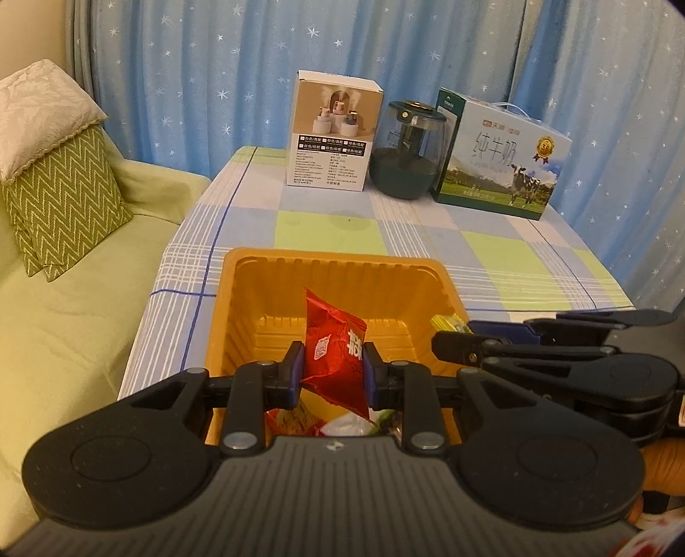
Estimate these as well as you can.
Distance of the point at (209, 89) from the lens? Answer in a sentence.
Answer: Looking through the camera, the point at (209, 89) is about 80.0 cm away.
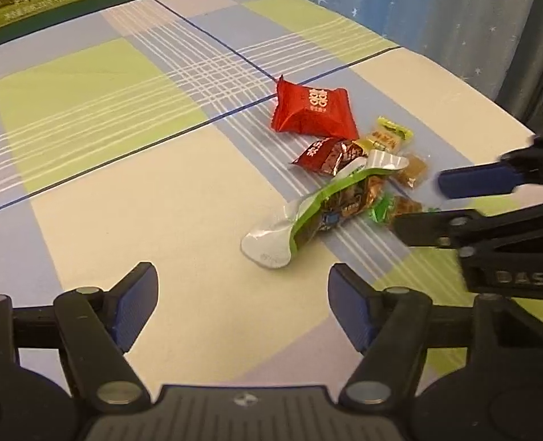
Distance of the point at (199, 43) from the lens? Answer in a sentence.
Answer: Looking through the camera, the point at (199, 43) is about 39.1 cm away.
